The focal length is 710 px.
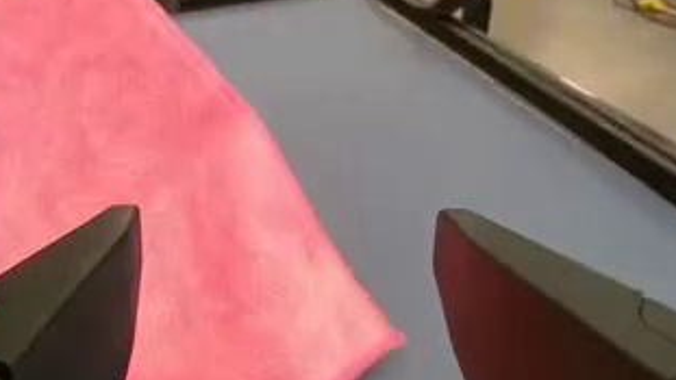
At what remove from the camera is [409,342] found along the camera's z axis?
349 millimetres

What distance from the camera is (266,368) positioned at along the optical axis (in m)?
0.32

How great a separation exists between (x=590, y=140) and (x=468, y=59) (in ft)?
0.49

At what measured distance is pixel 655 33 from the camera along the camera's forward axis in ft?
8.49

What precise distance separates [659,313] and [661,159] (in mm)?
423

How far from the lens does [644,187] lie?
47.0 cm

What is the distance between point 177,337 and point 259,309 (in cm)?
4.1

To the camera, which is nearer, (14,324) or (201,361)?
(14,324)

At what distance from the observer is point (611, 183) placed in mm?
473

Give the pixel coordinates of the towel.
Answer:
(42, 159)

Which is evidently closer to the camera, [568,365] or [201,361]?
[568,365]

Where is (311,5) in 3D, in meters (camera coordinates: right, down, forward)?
(-0.028, -0.195, 0.735)

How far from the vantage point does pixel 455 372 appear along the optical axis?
1.101 ft

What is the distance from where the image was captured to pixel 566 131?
1.727ft

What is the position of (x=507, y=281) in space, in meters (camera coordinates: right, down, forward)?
(0.019, 0.010, 0.088)

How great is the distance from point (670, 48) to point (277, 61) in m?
2.22

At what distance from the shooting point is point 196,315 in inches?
13.06

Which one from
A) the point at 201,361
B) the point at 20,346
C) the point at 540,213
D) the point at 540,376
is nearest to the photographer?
the point at 20,346
